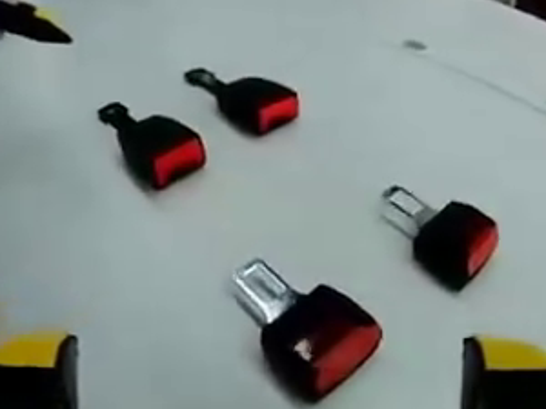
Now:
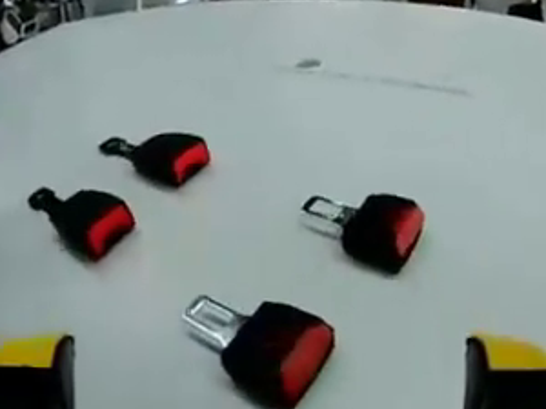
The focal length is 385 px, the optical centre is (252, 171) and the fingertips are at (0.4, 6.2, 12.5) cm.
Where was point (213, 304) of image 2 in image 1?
[268, 271]
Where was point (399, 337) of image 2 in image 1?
[443, 357]
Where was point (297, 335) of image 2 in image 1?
[345, 329]
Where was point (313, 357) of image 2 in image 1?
[355, 356]
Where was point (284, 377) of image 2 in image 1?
[320, 369]
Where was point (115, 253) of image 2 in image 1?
[178, 188]
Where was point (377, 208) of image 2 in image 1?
[457, 217]
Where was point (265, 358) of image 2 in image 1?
[306, 345]
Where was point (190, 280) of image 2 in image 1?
[248, 237]
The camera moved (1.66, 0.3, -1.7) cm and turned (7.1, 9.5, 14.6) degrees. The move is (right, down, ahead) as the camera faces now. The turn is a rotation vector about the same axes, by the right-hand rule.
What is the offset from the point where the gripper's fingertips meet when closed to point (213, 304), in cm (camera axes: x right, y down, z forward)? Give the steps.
In image 1: (268, 271)
Lens distortion: too large to triangulate
Depth ≈ 23.5 cm
Right of the camera ≈ -2.5 cm
Down from the camera ≈ 8.5 cm
Offset = (right, down, depth) - fingertips = (-2.5, 8.5, 23.5) - (0.4, 6.2, 12.5) = (-2.9, 2.3, 11.0) cm
Is that point where the fingertips would close? no
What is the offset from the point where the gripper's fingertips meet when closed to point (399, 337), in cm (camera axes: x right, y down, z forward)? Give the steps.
In image 1: (443, 357)
Lens distortion: too large to triangulate
Depth ≈ 20.2 cm
Right of the camera ≈ 8.7 cm
Down from the camera ≈ 9.9 cm
Offset = (right, down, depth) - fingertips = (8.7, 9.9, 20.2) - (0.4, 6.2, 12.5) = (8.3, 3.7, 7.7) cm
Is that point where the fingertips would close? no
